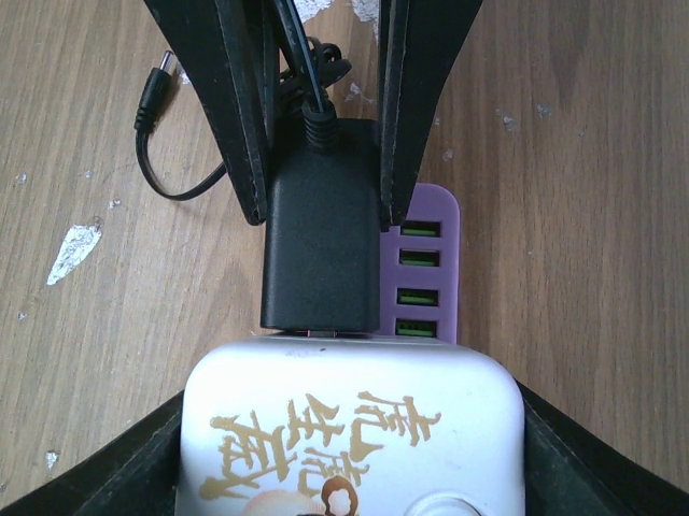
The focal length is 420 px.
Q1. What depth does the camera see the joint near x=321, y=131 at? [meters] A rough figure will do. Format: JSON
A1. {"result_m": 0.09}

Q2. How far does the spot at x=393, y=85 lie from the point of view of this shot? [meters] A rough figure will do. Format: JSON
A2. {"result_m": 0.08}

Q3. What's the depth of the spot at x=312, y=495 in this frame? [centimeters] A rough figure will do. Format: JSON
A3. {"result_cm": 6}

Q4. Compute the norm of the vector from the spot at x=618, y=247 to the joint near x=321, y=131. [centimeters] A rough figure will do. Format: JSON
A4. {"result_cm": 13}

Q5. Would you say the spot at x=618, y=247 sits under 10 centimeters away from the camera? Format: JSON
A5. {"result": false}

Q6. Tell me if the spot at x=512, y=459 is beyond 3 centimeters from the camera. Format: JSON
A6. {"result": true}

